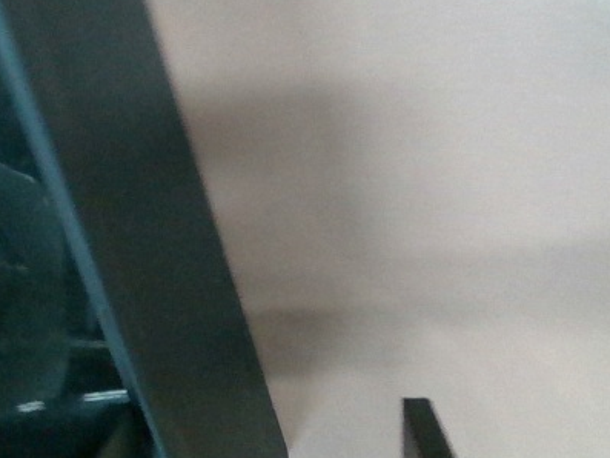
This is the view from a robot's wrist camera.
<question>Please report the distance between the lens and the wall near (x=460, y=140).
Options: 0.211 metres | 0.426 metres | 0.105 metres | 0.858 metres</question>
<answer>0.211 metres</answer>
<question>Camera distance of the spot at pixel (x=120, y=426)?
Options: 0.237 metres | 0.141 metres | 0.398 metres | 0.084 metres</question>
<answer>0.141 metres</answer>
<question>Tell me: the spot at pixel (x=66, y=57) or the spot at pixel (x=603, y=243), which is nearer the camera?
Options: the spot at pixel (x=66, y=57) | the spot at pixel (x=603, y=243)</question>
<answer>the spot at pixel (x=66, y=57)</answer>
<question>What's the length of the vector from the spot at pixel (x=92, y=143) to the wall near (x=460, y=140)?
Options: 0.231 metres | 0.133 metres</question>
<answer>0.133 metres</answer>
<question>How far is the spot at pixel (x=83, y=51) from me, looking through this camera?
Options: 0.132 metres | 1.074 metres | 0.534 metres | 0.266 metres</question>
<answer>0.132 metres</answer>
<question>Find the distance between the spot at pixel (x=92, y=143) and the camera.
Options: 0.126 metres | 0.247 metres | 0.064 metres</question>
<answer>0.126 metres</answer>
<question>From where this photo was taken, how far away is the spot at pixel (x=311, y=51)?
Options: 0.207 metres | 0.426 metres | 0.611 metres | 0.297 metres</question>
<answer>0.207 metres</answer>
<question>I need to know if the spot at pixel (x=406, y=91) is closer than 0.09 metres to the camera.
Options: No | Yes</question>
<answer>No</answer>
